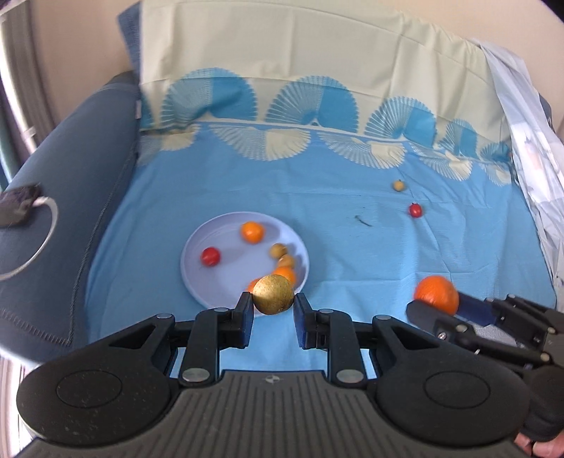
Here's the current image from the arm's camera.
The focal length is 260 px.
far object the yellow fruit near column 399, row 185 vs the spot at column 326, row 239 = yellow fruit near column 399, row 185
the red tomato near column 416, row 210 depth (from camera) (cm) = 51.4
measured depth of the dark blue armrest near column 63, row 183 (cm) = 30.4
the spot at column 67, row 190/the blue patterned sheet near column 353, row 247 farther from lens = blue patterned sheet near column 353, row 247
